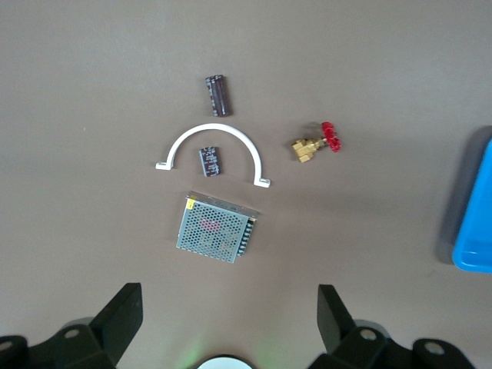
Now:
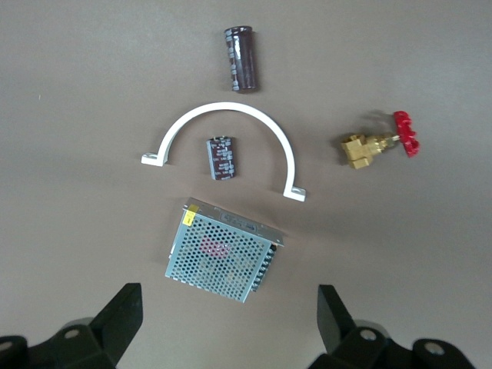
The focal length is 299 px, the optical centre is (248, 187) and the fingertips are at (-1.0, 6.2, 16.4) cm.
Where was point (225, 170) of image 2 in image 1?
[212, 170]
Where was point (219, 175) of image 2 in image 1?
[209, 173]
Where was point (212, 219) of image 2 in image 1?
[206, 204]
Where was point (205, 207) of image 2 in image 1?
[201, 197]
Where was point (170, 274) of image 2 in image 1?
[179, 245]
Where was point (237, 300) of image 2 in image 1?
[228, 261]
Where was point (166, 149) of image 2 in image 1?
[172, 158]
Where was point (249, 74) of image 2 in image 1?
[223, 105]
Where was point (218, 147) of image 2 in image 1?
[207, 154]
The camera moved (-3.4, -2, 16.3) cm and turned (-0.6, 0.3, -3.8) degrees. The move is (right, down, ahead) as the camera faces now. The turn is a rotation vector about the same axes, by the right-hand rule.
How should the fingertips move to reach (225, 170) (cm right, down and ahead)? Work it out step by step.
Match in image 1: (212, 170)
Lens distortion: small
With the camera's turn undone = (212, 170) rotated by (0.6, -0.3, 3.8) degrees = (212, 164)
Shift in x = 212 − 225 = -13 px
Pixels from centre = 212 − 248 = -36 px
Depth = (focal length × move right − pixels from centre × move ahead) ÷ shift = (299 × (-3.4) − (-36) × 16.3) ÷ (-13) = (-1016.6 − (-586.8)) ÷ (-13) = -429.8 ÷ (-13) = 33.1 cm
Right of the camera = (x − centre x) × depth ÷ focal length = (225 − 248) × 33.1 ÷ 299 = -2.5 cm
Down from the camera = (y − centre y) × depth ÷ focal length = (170 − 187) × 33.1 ÷ 299 = -1.9 cm
Offset = (right, down, depth) − fingertips = (-2.5, -1.9, 33.1) − (-1.0, 6.2, 16.4) = (-1.5, -8.1, 16.7) cm
Between the fingers? no
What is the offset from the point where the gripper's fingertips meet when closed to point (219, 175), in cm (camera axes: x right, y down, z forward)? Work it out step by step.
Match in image 1: (209, 173)
Lens distortion: small, but the shift is too small to rely on once the turn is undone
Estimated depth ≈ 34.4 cm
Right of the camera = (x − centre x) × depth ÷ focal length = (219 − 248) × 34.4 ÷ 299 = -3.3 cm
Down from the camera = (y − centre y) × depth ÷ focal length = (175 − 187) × 34.4 ÷ 299 = -1.4 cm
Offset = (right, down, depth) − fingertips = (-3.3, -1.4, 34.4) − (-1.0, 6.2, 16.4) = (-2.3, -7.6, 18.0) cm
Between the fingers? no
